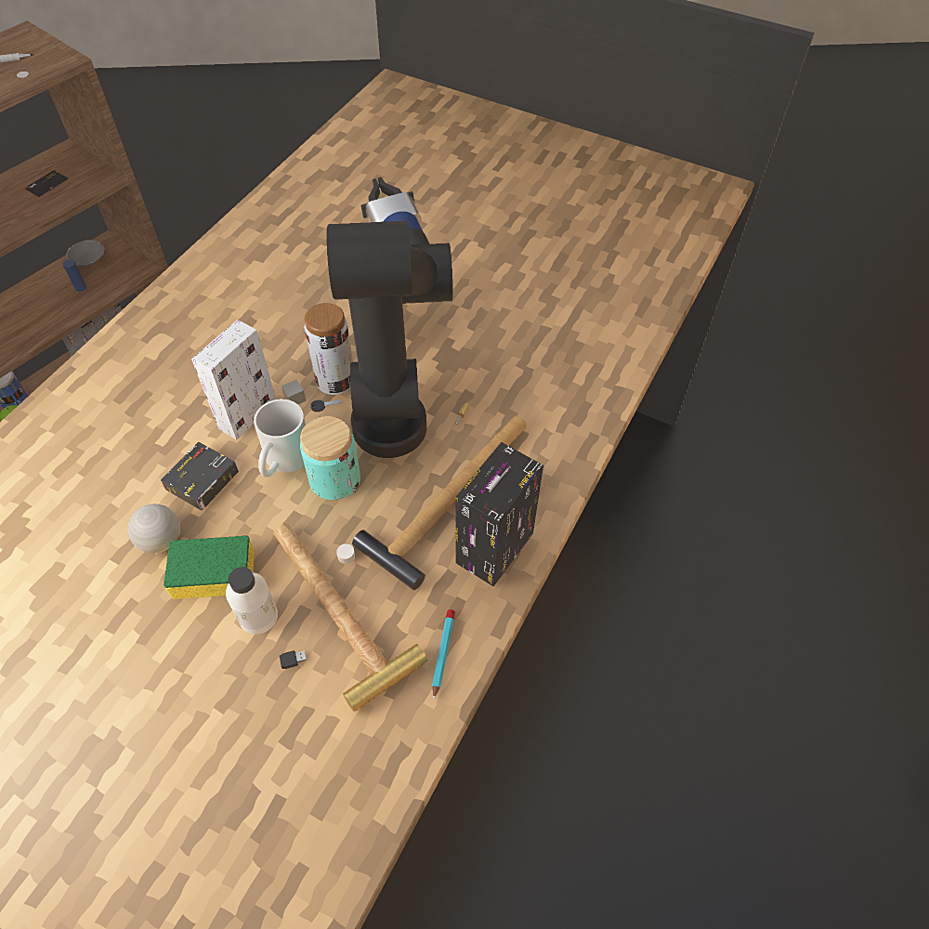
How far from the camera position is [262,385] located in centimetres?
125.5

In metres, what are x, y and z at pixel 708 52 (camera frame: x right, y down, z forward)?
(0.442, -0.746, 1.497)

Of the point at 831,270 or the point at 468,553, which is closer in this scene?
the point at 468,553

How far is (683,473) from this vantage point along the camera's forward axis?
2190 mm

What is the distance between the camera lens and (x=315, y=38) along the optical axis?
325.5cm

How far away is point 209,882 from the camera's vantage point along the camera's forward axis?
0.916 m

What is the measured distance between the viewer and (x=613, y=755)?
1.769 metres

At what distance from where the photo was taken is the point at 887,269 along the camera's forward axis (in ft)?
8.694

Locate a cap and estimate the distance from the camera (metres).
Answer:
(346, 554), 1.137 metres

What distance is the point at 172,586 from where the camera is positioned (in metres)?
1.080

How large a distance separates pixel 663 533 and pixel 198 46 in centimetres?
265.4

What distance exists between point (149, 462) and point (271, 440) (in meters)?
0.215

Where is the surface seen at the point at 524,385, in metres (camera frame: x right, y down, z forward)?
(0.097, -0.126, 1.331)

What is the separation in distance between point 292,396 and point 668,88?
94.8 centimetres

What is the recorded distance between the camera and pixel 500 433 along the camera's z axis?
1.246 m

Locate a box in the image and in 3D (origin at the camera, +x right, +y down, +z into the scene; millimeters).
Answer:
(496,513), at (38, 59, 992)

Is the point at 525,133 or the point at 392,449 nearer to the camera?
the point at 392,449

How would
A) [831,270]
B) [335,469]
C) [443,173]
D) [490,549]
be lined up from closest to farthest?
[490,549], [335,469], [443,173], [831,270]

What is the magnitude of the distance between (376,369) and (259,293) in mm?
452
